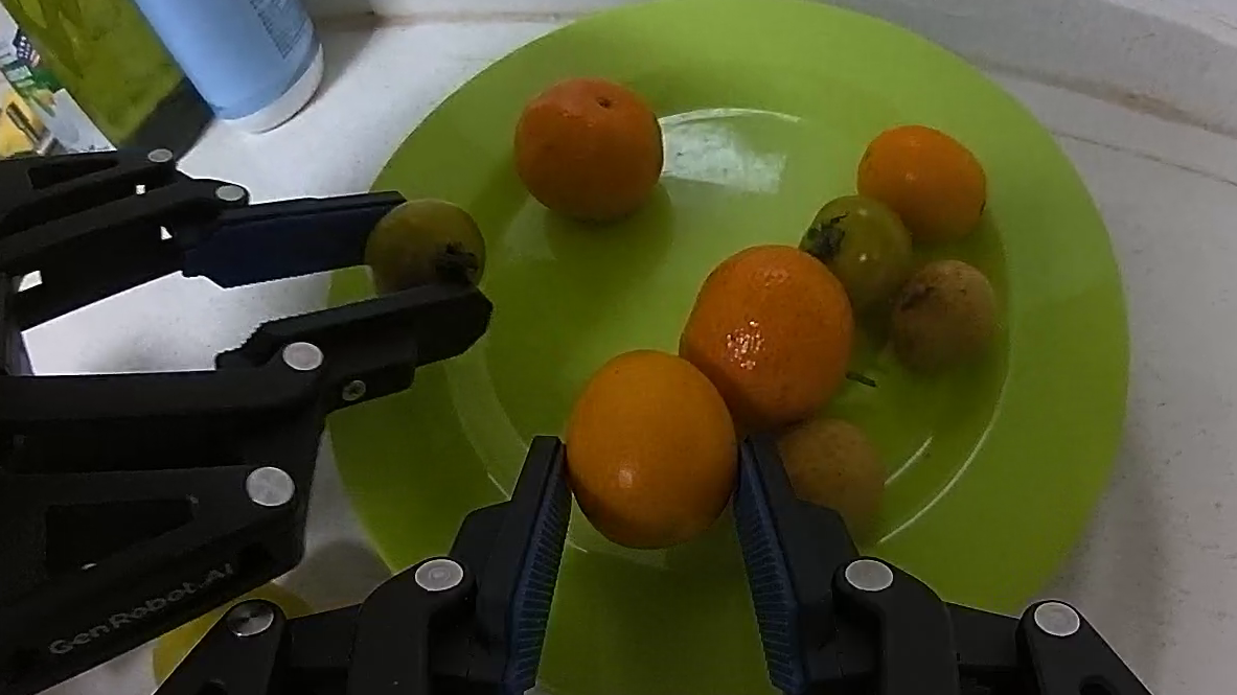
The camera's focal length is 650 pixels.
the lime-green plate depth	20.1 centimeters.
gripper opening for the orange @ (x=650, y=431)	3.0 centimeters.
